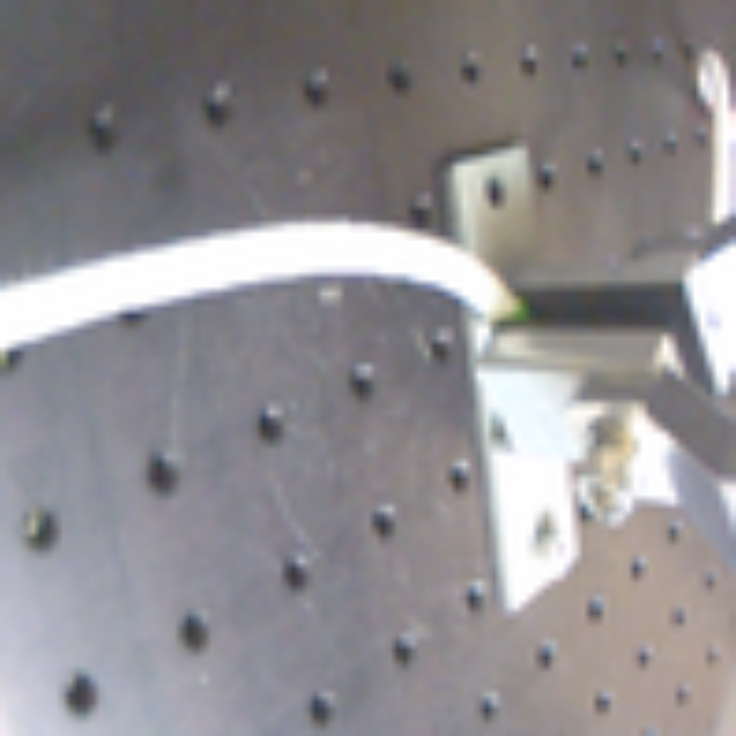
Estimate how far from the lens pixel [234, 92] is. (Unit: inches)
6.1 inches.
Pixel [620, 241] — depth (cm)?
23.8 centimetres.
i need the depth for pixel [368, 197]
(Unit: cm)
17.5 centimetres.
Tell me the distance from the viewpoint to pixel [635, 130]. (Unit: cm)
24.6 centimetres.
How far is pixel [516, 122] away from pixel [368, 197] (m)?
0.056 metres.
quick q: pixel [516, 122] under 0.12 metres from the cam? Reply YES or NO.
NO.
